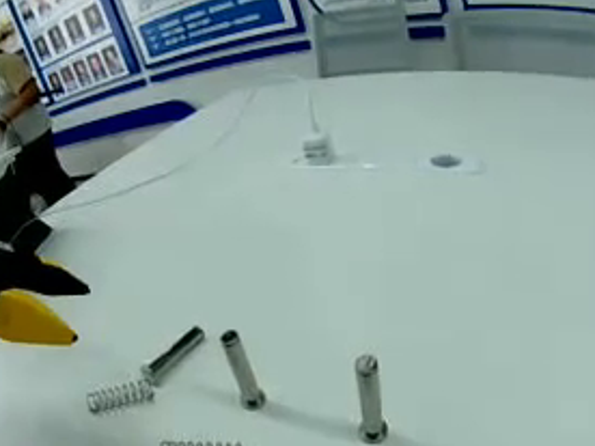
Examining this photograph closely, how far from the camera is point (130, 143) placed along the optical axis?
3.267m

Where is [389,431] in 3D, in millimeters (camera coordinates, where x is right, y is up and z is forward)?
(56, -116, 236)

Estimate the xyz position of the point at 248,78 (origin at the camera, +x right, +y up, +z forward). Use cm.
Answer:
(-25.7, 86.0, 258.4)

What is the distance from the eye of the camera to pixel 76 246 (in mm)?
581

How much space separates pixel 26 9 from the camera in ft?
9.542

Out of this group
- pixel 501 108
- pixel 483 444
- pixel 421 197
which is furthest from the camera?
pixel 501 108

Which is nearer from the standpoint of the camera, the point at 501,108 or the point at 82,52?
the point at 501,108

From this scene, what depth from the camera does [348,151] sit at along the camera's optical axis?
0.644 m

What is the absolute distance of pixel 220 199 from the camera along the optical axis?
0.589 metres

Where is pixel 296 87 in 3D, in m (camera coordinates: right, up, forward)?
(0.006, 0.357, 1.157)

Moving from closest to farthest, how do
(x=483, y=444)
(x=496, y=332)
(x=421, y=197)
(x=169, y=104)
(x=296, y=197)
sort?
(x=483, y=444)
(x=496, y=332)
(x=421, y=197)
(x=296, y=197)
(x=169, y=104)

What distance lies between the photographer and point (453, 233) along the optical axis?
15.98 inches

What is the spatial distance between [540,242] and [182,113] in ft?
9.315

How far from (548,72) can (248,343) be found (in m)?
0.992

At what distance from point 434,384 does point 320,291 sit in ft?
0.441

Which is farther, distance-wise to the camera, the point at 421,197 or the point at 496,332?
the point at 421,197

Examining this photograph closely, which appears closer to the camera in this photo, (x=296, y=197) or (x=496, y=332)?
(x=496, y=332)

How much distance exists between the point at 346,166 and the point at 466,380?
379mm

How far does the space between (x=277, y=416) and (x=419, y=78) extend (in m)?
0.917

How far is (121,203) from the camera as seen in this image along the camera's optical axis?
0.683 m

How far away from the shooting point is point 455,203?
1.489 feet

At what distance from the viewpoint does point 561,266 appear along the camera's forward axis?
0.334 metres

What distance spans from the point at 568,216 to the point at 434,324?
210 millimetres
